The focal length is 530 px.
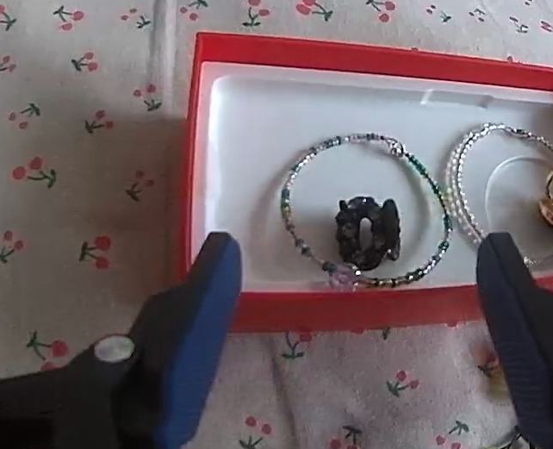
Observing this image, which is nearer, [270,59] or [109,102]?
[270,59]

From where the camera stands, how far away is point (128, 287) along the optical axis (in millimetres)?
189

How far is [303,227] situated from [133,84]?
4.04 inches

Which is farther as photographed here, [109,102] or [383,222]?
[109,102]

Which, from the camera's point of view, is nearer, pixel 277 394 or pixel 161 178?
pixel 277 394

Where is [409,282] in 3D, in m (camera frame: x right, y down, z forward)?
(0.043, 0.020, 0.171)

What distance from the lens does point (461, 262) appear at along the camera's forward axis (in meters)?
0.179

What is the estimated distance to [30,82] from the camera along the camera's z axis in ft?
0.686

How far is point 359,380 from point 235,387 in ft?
0.150

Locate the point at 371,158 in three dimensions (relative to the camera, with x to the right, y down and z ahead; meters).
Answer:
(0.035, -0.024, 0.191)

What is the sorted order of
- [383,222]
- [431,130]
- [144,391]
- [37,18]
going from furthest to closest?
1. [37,18]
2. [431,130]
3. [383,222]
4. [144,391]

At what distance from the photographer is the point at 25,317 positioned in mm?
175

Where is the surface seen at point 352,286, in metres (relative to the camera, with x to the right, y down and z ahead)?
(0.022, 0.019, 0.155)

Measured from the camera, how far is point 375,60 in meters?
0.188

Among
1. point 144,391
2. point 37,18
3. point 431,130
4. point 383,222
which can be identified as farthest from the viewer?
point 37,18

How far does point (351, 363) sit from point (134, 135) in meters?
0.123

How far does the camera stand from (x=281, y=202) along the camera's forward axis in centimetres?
17.7

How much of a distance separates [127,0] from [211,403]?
184 mm

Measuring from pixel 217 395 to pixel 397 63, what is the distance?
0.457ft

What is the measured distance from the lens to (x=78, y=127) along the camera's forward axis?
207 millimetres

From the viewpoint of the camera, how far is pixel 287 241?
0.172m

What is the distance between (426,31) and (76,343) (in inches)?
8.49

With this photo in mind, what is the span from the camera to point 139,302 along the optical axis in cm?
18.7
